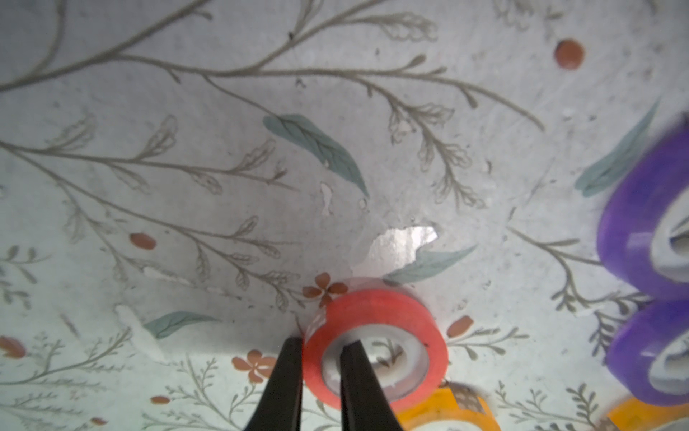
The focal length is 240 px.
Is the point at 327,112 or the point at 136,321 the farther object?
the point at 136,321

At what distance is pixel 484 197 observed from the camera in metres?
0.072

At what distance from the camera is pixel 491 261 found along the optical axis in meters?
0.080

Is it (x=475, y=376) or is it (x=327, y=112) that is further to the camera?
(x=475, y=376)

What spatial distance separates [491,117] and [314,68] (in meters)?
0.048

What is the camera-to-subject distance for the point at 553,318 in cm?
8.9

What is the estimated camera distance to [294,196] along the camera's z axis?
73mm

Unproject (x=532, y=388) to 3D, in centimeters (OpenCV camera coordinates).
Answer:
(8.8, 7.1, 10.4)

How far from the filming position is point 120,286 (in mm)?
86

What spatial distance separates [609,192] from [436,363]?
76 millimetres

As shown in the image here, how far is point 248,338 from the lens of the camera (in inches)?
3.67

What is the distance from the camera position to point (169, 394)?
0.356 feet

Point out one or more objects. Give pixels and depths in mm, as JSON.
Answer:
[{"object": "red tape roll", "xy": [388, 317], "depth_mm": 83}, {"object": "floral table", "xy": [223, 149], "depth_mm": 68}]

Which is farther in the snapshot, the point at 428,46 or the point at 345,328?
the point at 345,328

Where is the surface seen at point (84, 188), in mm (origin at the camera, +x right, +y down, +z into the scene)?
(-73, -7, 73)

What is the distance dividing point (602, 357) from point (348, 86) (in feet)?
0.455

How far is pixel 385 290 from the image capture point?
0.275 ft
